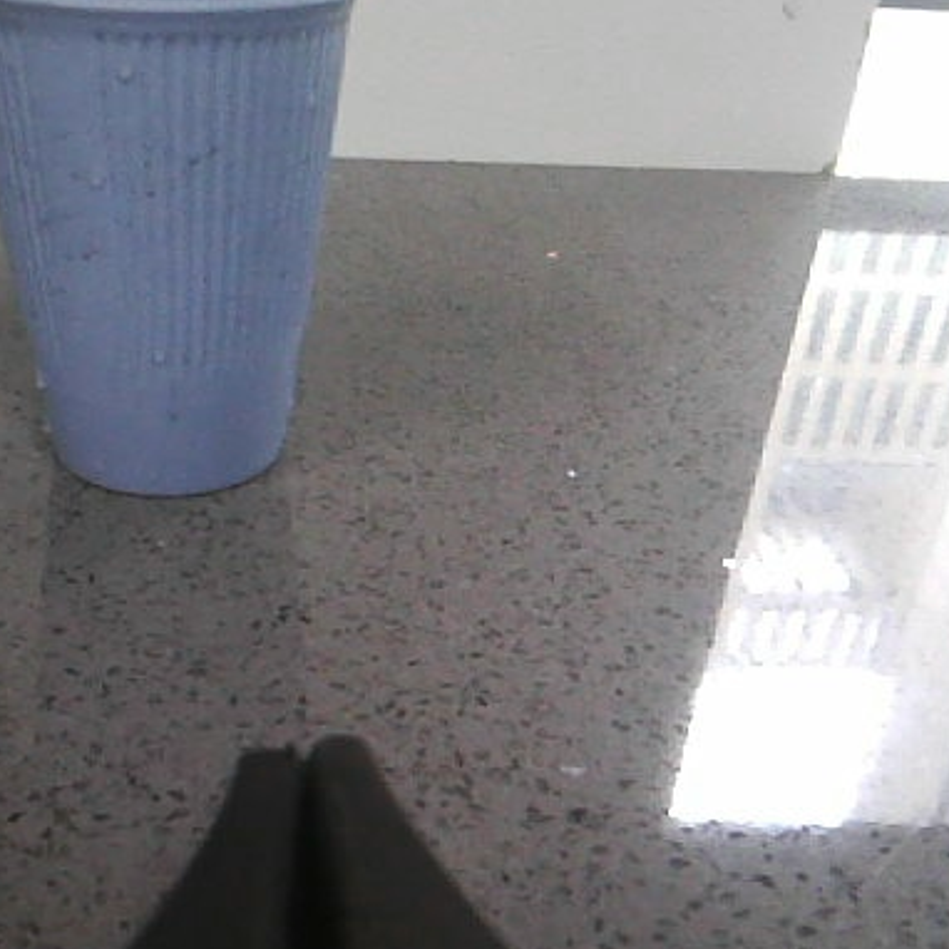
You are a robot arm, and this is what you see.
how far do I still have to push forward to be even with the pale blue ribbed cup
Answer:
About 0.134 meters
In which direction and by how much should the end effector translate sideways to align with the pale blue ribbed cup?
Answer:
Left by 0.028 meters
